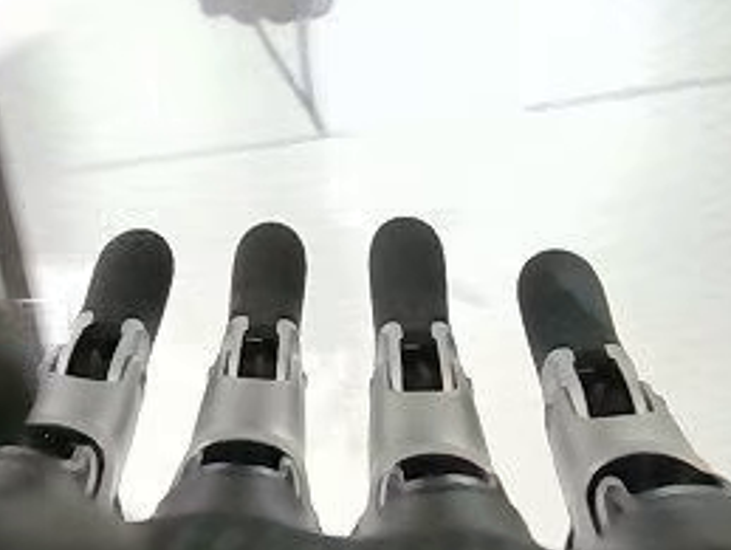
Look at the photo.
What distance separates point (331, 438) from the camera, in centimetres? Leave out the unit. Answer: 61.6
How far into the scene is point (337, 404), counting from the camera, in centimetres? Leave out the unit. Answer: 60.8
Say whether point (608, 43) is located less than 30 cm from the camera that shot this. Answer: No
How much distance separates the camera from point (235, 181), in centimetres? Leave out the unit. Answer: 56.7
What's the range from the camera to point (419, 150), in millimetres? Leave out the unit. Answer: 558
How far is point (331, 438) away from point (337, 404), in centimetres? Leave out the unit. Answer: 2.7
